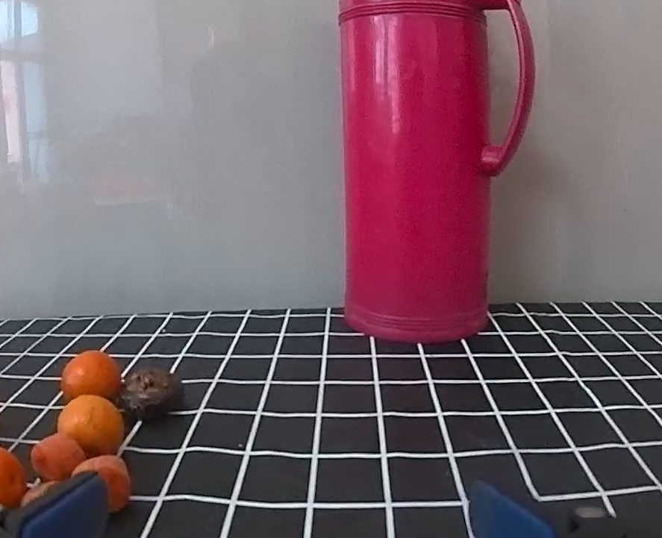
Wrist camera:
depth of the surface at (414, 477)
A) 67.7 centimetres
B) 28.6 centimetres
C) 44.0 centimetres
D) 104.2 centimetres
B) 28.6 centimetres
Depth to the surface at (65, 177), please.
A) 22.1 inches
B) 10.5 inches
A) 22.1 inches
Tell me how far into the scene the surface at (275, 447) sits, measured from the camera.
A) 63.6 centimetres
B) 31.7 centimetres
B) 31.7 centimetres
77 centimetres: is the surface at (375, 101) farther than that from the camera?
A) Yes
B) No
B) No
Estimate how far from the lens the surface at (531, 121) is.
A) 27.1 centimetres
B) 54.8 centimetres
B) 54.8 centimetres
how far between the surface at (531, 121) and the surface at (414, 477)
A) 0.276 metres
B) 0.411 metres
B) 0.411 metres
